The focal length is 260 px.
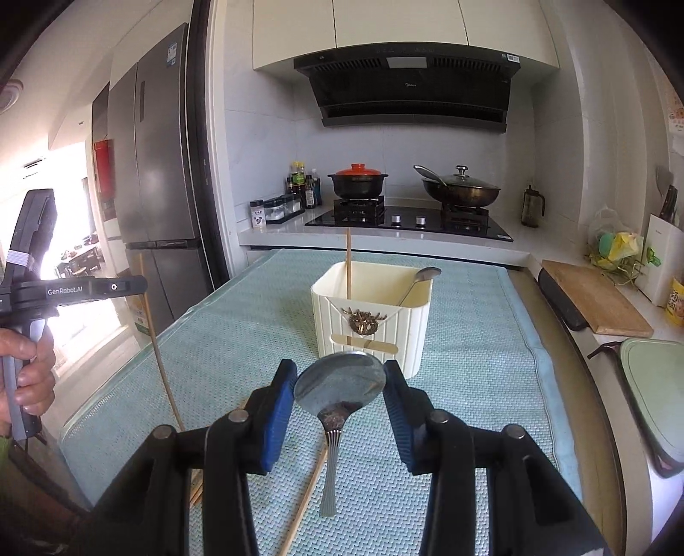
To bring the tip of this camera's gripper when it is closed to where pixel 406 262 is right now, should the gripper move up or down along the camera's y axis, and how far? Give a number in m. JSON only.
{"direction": "up", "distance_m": 0.132}

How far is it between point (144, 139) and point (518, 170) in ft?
5.968

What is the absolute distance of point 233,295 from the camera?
63.2 centimetres

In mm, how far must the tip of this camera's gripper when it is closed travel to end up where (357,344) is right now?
236

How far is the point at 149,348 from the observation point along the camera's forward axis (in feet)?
1.466

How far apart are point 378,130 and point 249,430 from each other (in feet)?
4.511

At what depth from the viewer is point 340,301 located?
0.336 meters

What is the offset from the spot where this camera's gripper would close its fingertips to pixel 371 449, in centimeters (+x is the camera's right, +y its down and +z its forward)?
(3.9, 14.5, 14.4)

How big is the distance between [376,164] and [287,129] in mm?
501

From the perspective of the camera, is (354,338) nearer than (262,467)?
No

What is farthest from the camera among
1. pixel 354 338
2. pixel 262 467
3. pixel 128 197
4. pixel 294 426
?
pixel 128 197

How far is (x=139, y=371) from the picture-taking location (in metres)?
0.387

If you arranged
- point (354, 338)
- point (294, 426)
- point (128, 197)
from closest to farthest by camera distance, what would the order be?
point (294, 426) → point (354, 338) → point (128, 197)

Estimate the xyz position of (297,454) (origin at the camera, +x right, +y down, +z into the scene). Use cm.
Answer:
(-4.8, 18.5, 26.6)

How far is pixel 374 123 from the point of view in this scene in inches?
43.13

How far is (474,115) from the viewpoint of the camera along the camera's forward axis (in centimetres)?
84.6

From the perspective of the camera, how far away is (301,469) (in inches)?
9.78

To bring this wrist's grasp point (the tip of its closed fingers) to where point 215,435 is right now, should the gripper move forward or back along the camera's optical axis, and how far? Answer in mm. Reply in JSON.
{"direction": "back", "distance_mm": 64}

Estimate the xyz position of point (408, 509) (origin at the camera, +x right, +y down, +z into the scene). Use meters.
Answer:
(0.073, 0.220, 0.198)

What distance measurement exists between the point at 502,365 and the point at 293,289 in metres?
0.490

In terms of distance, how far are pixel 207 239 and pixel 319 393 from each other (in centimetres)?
101.4

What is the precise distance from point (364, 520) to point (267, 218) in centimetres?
103.2

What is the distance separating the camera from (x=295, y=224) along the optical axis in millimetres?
1004

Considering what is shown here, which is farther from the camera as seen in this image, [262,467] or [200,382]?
[200,382]

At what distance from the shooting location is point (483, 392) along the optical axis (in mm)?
326

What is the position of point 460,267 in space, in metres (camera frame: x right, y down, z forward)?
(0.352, -0.084, 0.697)

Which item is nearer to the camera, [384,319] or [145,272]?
[384,319]
